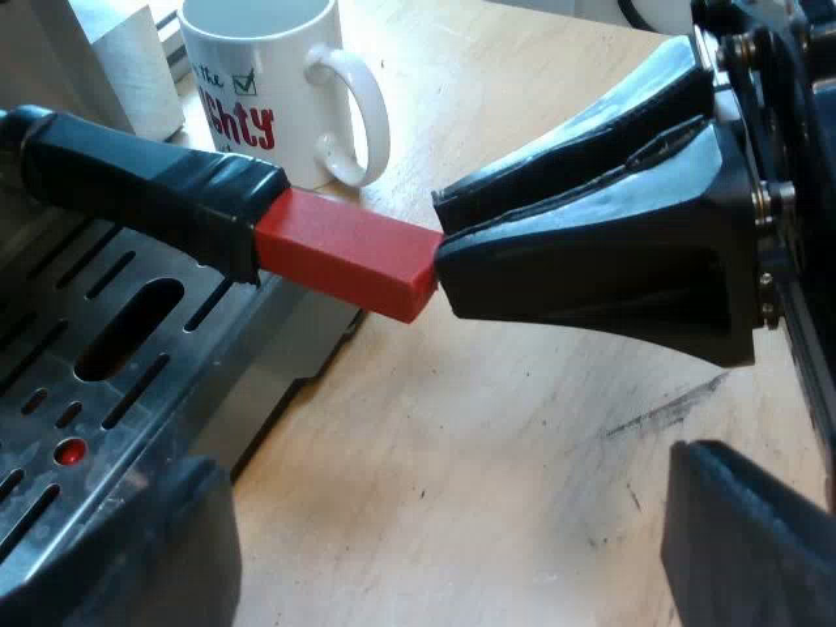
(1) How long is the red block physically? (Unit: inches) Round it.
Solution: 2
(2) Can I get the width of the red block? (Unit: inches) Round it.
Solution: 1
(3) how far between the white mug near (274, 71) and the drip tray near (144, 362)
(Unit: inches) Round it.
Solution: 7
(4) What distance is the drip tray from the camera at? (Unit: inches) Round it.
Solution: 12
